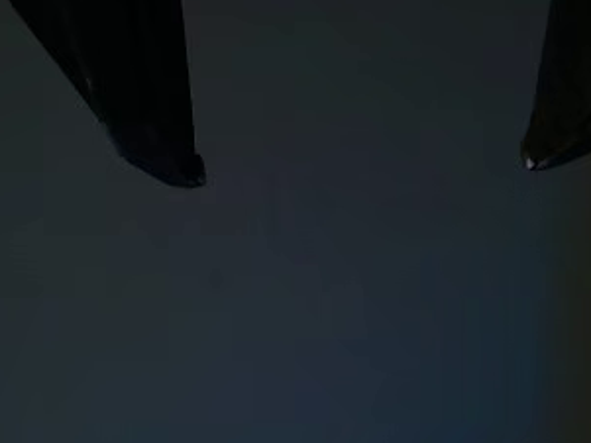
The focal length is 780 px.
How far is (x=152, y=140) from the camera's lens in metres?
0.093

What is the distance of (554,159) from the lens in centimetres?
10.4

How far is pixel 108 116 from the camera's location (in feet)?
0.291

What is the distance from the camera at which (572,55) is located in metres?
0.100
